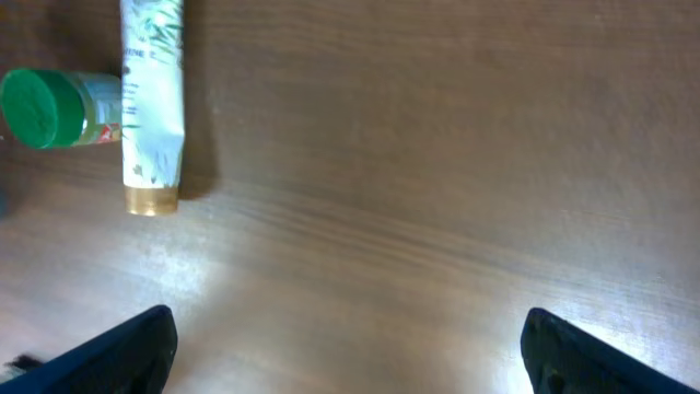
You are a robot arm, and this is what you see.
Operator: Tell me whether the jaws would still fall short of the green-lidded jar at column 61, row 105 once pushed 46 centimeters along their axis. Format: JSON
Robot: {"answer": false}
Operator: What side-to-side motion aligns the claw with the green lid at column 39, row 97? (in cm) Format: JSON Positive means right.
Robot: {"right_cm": -25.8}
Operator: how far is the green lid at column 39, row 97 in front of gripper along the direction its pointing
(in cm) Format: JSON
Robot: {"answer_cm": 22.7}
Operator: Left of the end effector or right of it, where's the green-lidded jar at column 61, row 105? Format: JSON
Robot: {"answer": "left"}
